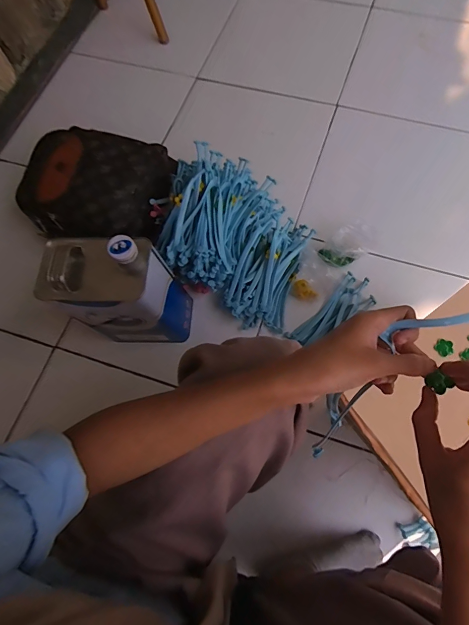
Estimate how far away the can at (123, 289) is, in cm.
63.1
